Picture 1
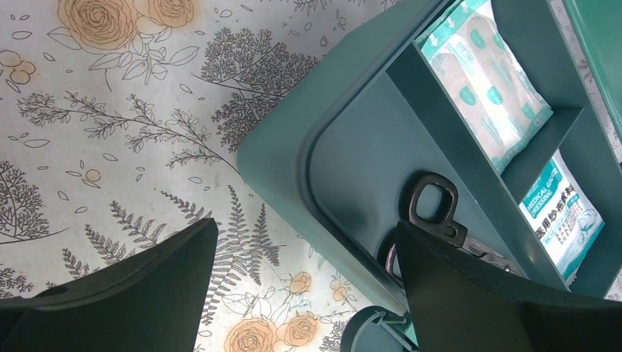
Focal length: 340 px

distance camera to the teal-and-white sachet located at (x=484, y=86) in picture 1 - 17.9 cm
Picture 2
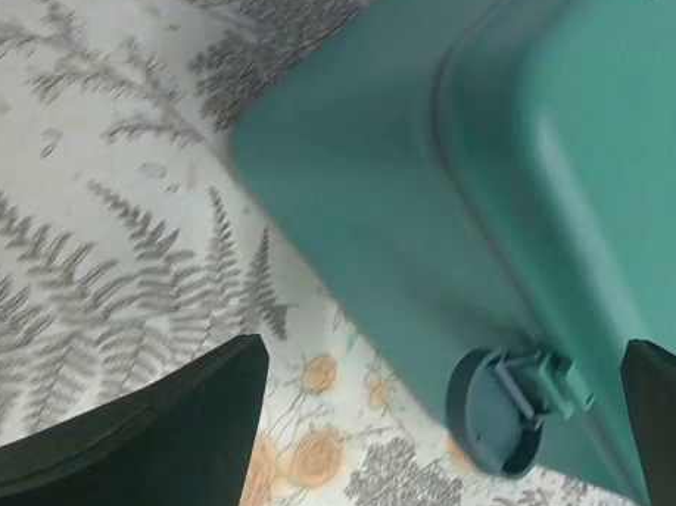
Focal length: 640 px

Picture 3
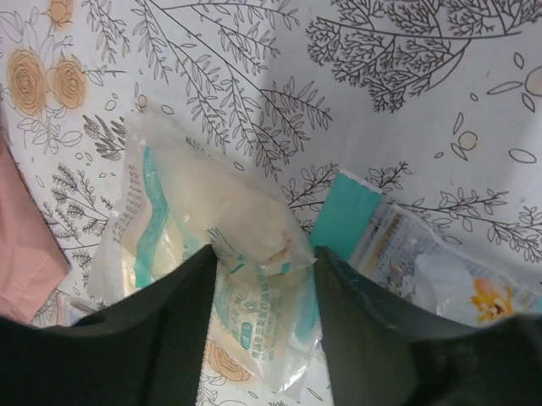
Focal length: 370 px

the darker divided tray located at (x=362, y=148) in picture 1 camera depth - 15.5 cm
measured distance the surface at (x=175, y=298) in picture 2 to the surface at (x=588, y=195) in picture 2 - 16.5 cm
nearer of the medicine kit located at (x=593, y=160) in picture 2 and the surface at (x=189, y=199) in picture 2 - the medicine kit located at (x=593, y=160) in picture 2
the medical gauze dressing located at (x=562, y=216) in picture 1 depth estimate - 21.1 cm
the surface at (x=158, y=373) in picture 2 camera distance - 25.3 cm
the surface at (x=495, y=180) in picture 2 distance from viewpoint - 15.4 cm
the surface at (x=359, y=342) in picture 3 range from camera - 7.8 cm
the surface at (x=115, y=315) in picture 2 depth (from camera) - 24.3 cm
